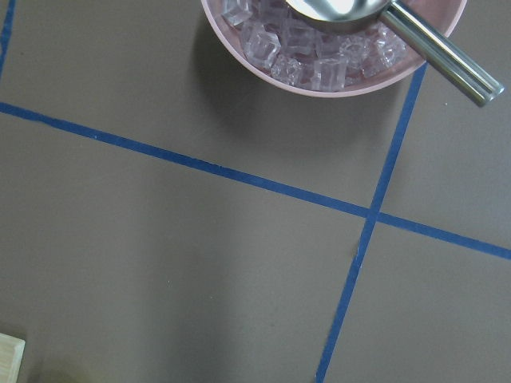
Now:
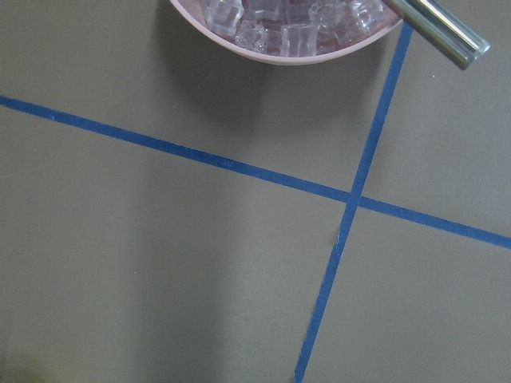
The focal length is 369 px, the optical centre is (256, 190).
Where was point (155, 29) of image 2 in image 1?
[192, 57]
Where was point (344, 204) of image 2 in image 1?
[364, 219]
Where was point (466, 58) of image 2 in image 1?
[483, 98]
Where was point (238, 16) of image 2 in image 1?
[274, 51]
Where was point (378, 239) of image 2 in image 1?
[395, 252]
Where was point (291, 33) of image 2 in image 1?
[322, 67]
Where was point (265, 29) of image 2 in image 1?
[298, 63]
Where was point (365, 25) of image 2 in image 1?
[388, 60]
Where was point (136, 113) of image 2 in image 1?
[173, 134]
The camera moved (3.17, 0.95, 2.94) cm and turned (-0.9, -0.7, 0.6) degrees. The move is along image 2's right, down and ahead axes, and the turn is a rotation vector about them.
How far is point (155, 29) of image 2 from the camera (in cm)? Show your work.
Same point in image 1: (192, 57)
Lens distortion: small
Corrected for the turn = (192, 57) rotated by (0.9, 0.7, -0.6) degrees = (195, 51)
Parallax in x = 195 - 155 = 40 px
Pixels from centre = 195 - 256 = -61 px
Depth = (focal length * move right - pixels from centre * move ahead) / parallax = (369 * 3.17 - (-61) * 2.94) / 40 = (1169.73 - (-179.34)) / 40 = 1349.07 / 40 = 33.7 cm
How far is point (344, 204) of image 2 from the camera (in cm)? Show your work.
Same point in image 1: (364, 219)
Lens distortion: small
Corrected for the turn = (364, 219) rotated by (0.9, 0.7, -0.6) degrees = (369, 212)
Parallax in x = 369 - 344 = 25 px
Pixels from centre = 369 - 256 = 113 px
Depth = (focal length * move right - pixels from centre * move ahead) / parallax = (369 * 3.17 - 113 * 2.94) / 25 = (1169.73 - 332.22) / 25 = 837.51 / 25 = 33.5 cm
